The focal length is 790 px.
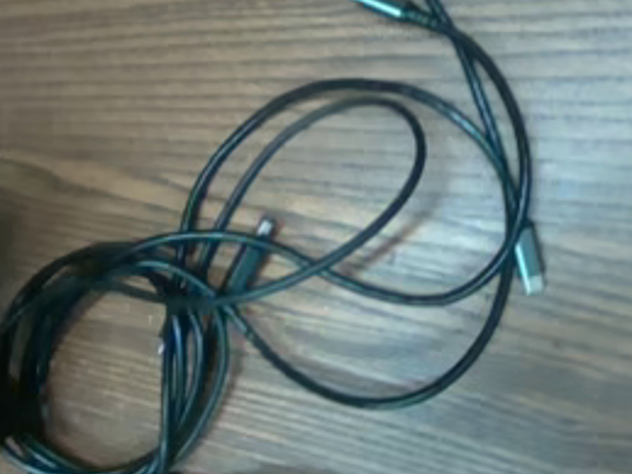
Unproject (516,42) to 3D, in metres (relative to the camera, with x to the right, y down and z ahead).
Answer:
(0.085, -0.082, 0.325)

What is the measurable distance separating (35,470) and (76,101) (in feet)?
0.569

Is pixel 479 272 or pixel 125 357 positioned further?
pixel 125 357

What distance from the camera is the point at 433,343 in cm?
33.7

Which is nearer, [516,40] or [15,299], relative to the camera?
[516,40]

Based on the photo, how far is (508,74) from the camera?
0.327 meters

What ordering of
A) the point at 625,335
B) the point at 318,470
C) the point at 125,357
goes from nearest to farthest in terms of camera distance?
the point at 625,335 → the point at 318,470 → the point at 125,357

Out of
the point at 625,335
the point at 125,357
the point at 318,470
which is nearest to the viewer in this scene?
the point at 625,335

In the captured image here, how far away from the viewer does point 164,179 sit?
0.375 meters

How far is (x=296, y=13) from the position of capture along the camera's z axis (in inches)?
13.99

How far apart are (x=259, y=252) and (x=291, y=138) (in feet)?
0.174

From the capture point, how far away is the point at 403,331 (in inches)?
13.42

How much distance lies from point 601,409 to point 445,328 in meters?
0.069

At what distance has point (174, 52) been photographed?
0.374 metres

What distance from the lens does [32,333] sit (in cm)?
39.1

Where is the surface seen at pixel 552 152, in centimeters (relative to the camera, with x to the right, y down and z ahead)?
(9.8, -3.5, 32.1)

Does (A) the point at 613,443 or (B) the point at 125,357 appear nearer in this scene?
(A) the point at 613,443

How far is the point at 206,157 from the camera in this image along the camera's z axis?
1.208ft

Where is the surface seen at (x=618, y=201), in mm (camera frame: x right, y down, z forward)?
(122, -14, 314)

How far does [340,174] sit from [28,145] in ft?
0.532

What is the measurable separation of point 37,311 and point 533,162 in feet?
0.793

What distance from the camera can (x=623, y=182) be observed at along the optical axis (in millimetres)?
313

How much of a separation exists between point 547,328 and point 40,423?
238 mm
